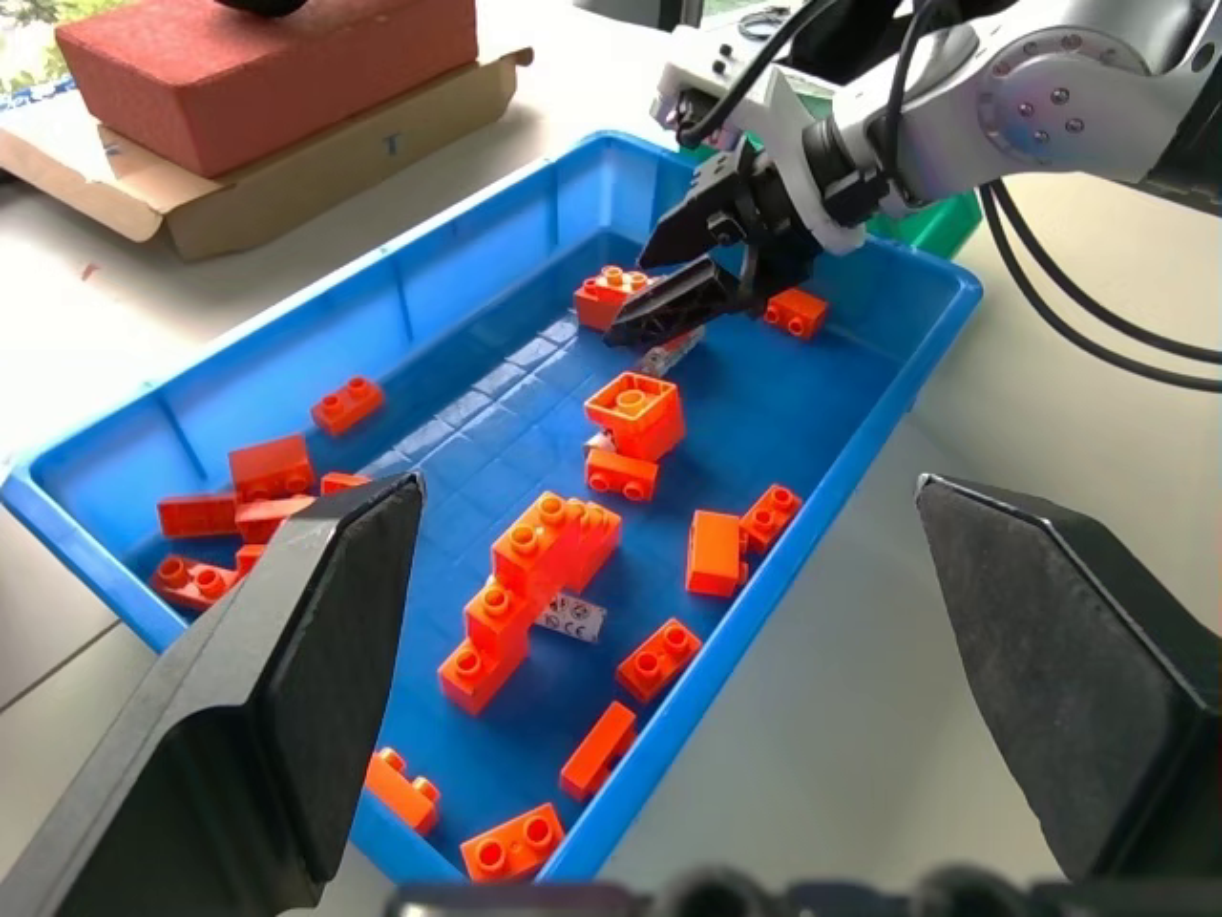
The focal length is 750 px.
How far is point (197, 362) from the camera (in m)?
0.28
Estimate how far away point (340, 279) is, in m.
0.32
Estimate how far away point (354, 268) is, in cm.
32.2
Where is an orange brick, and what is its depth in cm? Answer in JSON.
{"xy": [673, 648], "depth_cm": 26.4}
